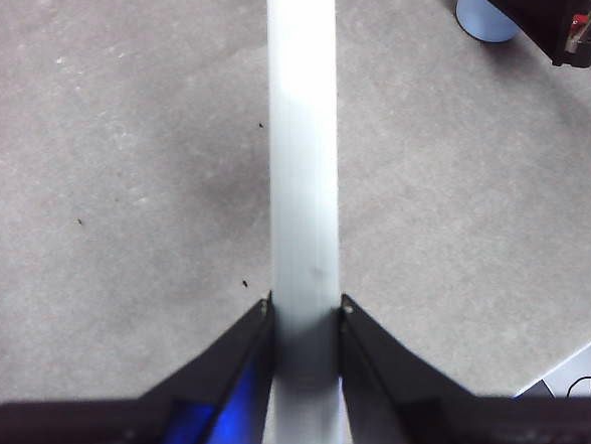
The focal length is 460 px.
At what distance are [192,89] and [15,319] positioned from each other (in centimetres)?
20.4

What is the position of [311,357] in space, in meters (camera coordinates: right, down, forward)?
(0.004, 0.034, 0.116)

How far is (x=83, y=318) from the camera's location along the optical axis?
0.307 m

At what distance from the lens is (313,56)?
117 millimetres

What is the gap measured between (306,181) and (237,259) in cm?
21.0

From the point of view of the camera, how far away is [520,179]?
33.8 centimetres

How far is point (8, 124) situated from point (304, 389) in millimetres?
337

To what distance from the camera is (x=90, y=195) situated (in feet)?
1.090

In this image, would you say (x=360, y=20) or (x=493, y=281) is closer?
(x=493, y=281)

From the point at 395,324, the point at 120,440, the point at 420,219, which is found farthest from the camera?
the point at 420,219

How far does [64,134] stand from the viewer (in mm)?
346

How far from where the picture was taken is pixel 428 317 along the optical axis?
0.309m

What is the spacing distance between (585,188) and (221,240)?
0.889ft

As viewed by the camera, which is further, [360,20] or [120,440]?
[360,20]

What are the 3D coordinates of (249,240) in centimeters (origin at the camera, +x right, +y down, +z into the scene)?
(-3.2, 1.3, 32.3)

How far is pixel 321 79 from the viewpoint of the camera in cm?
11.7

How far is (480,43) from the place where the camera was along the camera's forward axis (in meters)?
0.372

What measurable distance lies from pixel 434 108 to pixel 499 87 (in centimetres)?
5.7

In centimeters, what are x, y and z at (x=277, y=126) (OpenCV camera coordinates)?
(-0.5, -2.5, 11.8)

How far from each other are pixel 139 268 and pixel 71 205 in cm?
6.8

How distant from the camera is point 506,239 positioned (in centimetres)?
32.5

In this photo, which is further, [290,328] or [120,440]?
[290,328]

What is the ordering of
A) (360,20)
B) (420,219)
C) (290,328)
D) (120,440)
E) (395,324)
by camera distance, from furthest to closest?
(360,20)
(420,219)
(395,324)
(290,328)
(120,440)
